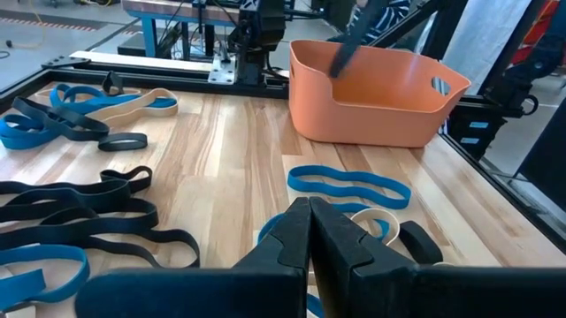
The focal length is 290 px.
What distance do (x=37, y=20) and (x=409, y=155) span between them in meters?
5.29

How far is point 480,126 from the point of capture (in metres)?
0.66

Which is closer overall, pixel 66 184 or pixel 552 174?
pixel 66 184

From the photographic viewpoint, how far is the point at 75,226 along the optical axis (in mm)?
246

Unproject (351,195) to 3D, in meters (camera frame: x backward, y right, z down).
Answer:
(-0.364, 0.085, 0.043)

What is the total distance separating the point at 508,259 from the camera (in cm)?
31.0

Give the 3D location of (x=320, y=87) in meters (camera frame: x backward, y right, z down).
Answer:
(-0.398, 0.050, -0.103)

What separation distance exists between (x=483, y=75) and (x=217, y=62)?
7.908 ft

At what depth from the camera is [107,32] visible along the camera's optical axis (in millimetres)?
3863

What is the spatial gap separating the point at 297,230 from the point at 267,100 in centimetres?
52.2

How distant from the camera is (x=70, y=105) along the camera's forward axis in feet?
1.35

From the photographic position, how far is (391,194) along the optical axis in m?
0.38

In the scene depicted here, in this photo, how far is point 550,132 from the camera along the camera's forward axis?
5.974ft

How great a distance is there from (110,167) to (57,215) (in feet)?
0.32

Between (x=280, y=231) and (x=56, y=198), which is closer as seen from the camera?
(x=280, y=231)

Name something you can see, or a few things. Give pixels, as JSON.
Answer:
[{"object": "long blue band", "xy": [348, 185]}]

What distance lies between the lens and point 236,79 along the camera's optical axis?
1.875ft
